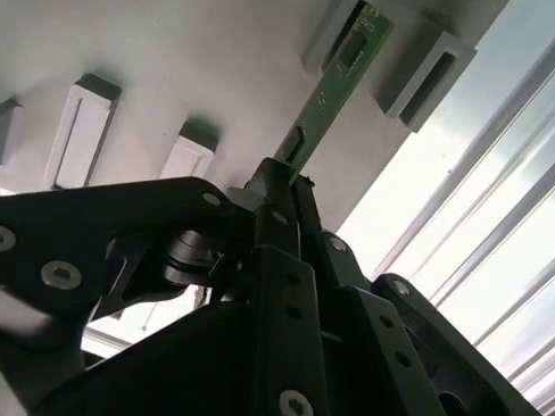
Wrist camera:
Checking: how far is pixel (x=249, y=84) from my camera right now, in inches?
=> 7.4 inches
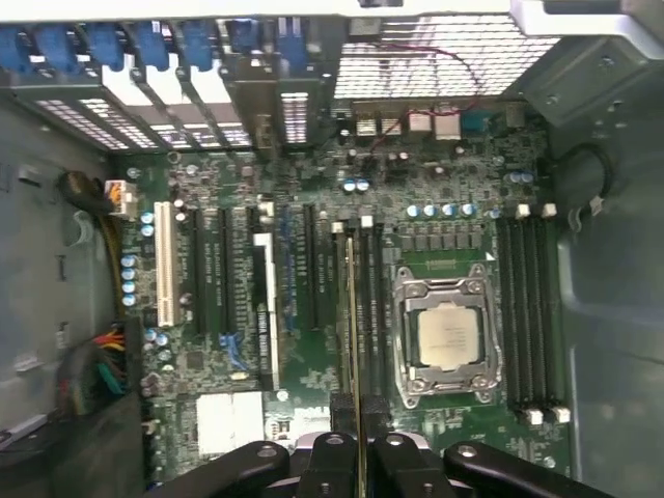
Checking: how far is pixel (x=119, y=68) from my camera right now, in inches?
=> 7.4 inches
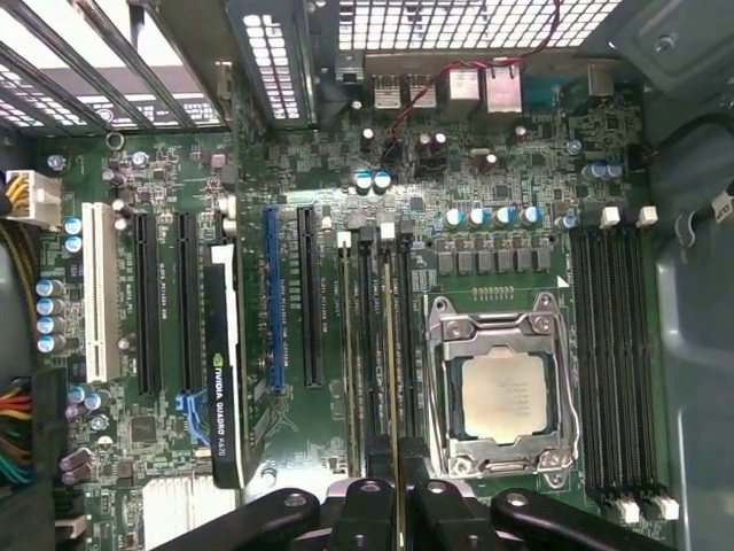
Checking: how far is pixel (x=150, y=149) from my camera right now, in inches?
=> 9.2 inches
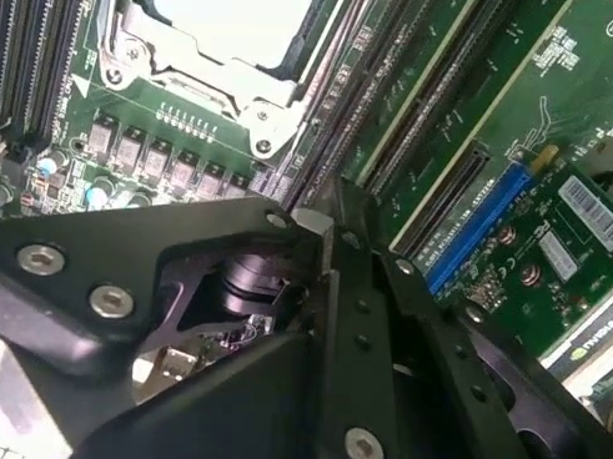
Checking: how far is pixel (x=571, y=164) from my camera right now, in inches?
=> 6.1 inches
